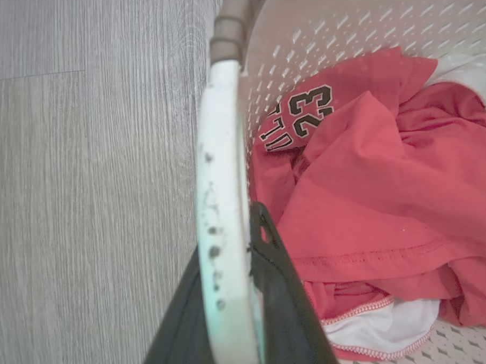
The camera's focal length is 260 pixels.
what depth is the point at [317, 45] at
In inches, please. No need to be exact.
6 in
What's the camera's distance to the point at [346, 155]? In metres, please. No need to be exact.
0.14 m
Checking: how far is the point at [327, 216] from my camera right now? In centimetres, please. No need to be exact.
16 cm
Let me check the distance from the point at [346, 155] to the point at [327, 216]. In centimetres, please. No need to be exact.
4 cm
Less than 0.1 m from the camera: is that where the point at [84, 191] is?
no
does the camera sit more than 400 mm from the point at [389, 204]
no
